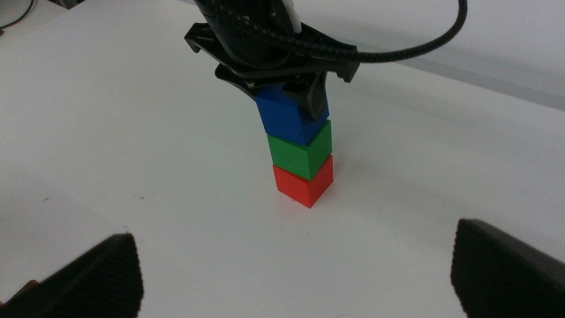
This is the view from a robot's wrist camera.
- gap fingertips the blue cube at (287, 112): 25.9 cm
- forward gap from fingertips along the tool axis to the green cube at (300, 152): 28.1 cm
- range to the red cube at (303, 180) from gripper tips: 32.1 cm
